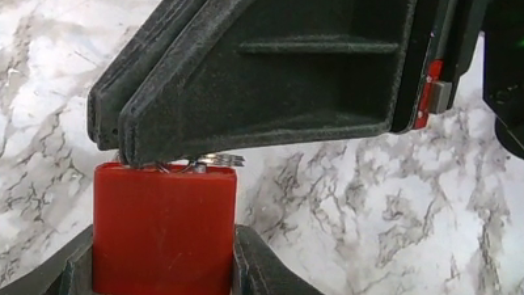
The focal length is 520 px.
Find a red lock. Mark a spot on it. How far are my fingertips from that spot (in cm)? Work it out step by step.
Where the fingertips would meet: pixel (167, 237), depth ~ 14.9 cm
Red lock: pixel (163, 224), depth ~ 11.7 cm
Ahead = object depth - fingertip depth = 11.7 - 14.9 = -3.2 cm
Right of the fingertips ~ 0.1 cm
Down from the fingertips ~ -0.7 cm
Distance = sqrt(ahead**2 + right**2 + down**2) = sqrt((-3.2)**2 + 0.1**2 + (-0.7)**2) = 3.3 cm
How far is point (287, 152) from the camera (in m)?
0.390
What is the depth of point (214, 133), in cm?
12.1
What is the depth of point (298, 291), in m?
0.094
